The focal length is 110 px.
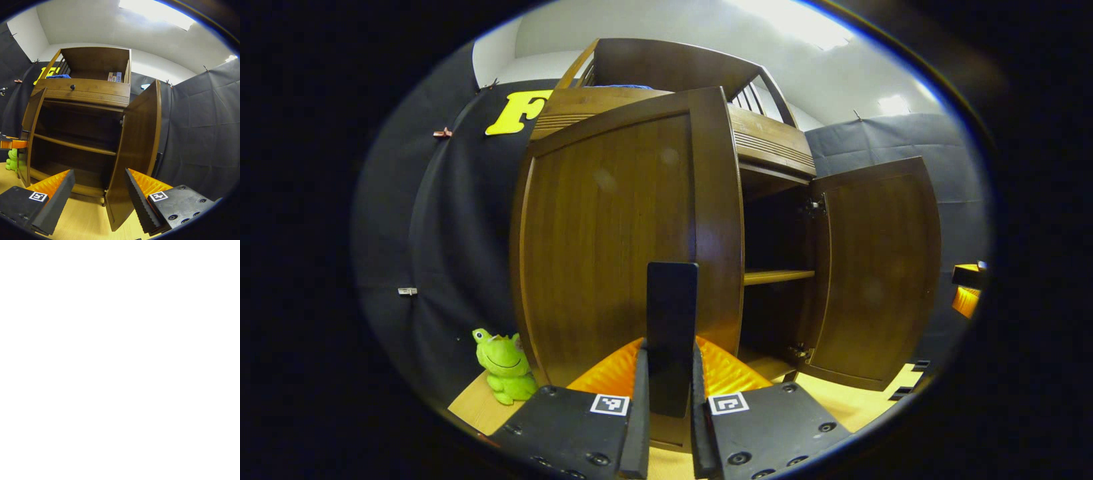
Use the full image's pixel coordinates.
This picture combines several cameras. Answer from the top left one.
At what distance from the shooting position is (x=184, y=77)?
162.3 cm

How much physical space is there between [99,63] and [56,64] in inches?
28.21

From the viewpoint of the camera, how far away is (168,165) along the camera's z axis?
90.5cm

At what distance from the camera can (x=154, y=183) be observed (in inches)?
3.75

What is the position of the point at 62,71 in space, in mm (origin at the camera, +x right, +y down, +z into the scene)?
(-514, -536, 801)

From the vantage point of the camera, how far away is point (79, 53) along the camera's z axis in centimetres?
69.6

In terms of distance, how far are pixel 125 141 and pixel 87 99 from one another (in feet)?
0.941

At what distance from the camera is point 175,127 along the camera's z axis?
1008 mm

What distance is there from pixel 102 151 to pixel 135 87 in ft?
3.116

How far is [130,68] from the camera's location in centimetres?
57.4

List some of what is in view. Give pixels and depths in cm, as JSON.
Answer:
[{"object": "dark wooden shoe cabinet", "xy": [85, 89], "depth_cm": 49.5}, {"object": "blue cloth", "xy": [58, 76], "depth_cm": 54.4}, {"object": "bare shelf", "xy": [75, 145], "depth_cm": 42.5}]

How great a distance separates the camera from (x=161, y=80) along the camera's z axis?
53.16 inches

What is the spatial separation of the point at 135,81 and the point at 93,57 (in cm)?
59.2

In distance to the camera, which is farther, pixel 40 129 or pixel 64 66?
pixel 64 66

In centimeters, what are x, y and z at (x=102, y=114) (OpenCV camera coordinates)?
(-10.5, -3.6, 65.1)

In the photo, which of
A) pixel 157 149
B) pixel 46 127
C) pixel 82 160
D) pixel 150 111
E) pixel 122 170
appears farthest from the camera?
pixel 82 160

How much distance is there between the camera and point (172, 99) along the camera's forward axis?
116.1 cm

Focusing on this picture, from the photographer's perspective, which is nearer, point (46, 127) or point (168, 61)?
point (46, 127)
